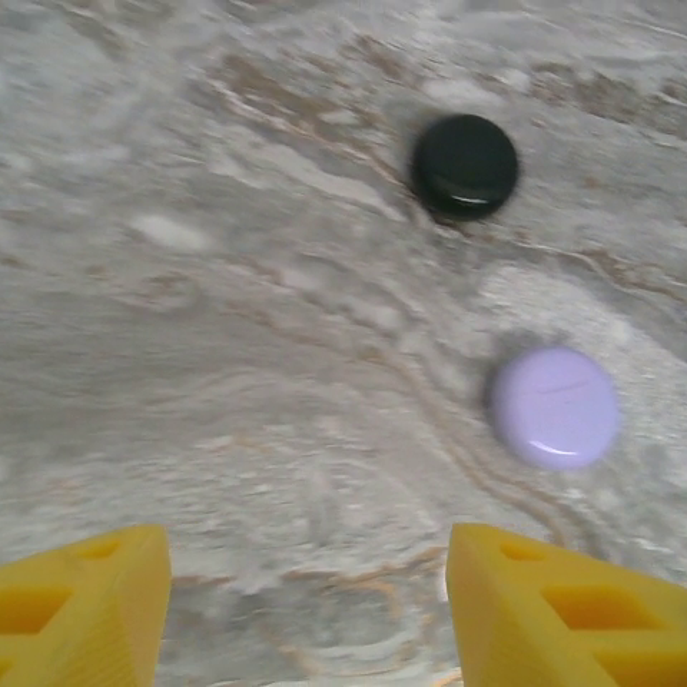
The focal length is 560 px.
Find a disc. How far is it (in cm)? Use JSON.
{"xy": [554, 408], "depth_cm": 21.7}
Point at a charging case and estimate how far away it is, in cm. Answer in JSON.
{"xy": [464, 166], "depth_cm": 23.5}
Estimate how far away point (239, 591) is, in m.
0.20
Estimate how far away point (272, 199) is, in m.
0.25
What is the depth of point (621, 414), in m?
0.24
